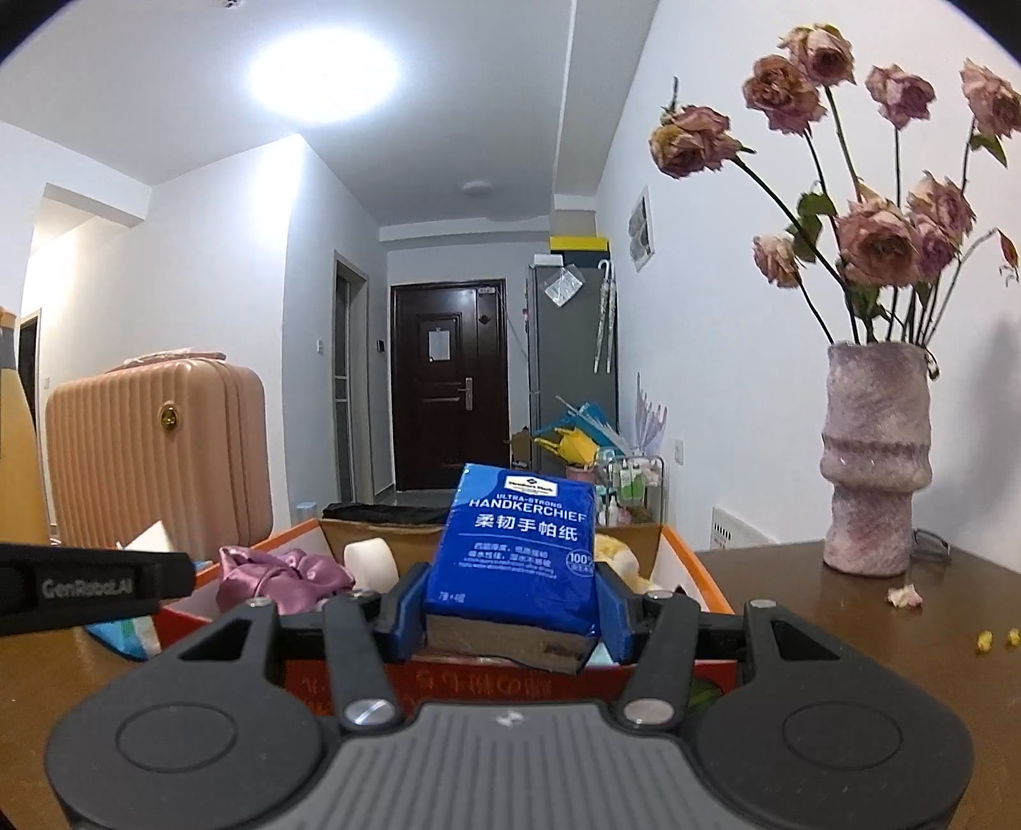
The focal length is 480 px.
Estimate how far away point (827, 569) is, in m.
0.424
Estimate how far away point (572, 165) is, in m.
2.889
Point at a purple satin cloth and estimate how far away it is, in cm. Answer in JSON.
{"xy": [295, 580], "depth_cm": 27.6}
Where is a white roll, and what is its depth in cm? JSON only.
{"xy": [370, 563], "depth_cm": 37.2}
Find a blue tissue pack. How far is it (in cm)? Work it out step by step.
Location: (512, 560)
Edge pixels: (442, 537), (592, 559)
Size in pixels = √((592 − 442)² + (559 − 537)²) = 152 px
Physical size ≈ 4.6 cm
Distance = focal length × physical size / size in pixels = 480 × 4.6 / 152 = 14.5 cm
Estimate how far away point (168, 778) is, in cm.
3.4
